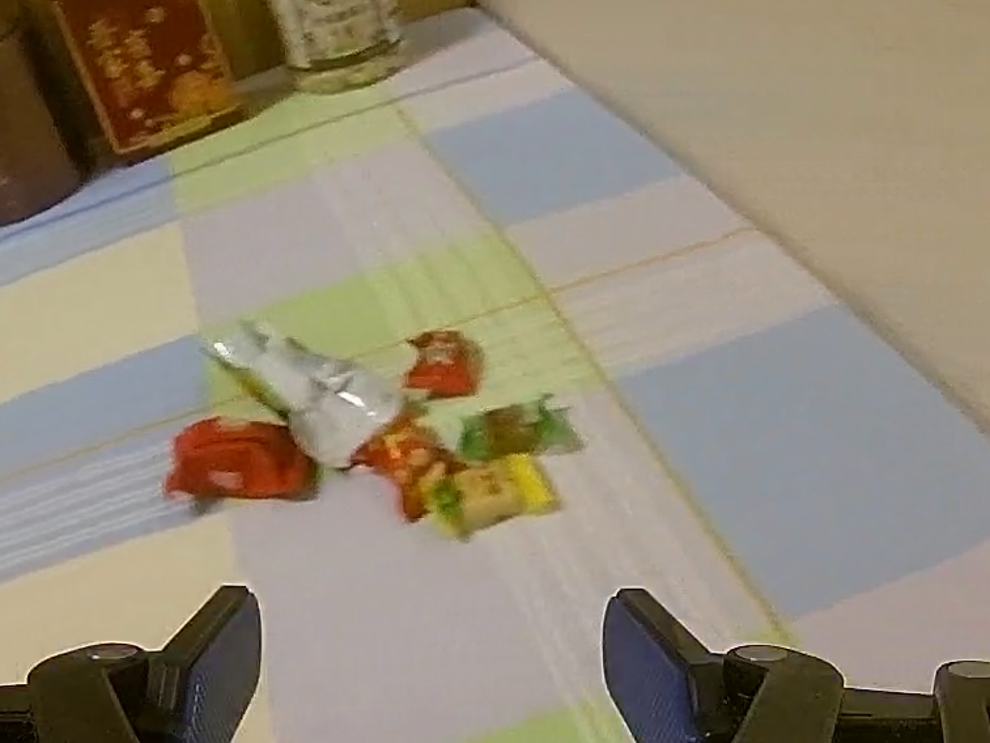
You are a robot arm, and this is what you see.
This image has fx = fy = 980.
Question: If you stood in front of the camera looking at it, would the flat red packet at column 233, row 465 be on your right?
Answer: yes

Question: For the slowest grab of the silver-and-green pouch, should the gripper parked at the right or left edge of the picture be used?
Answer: right

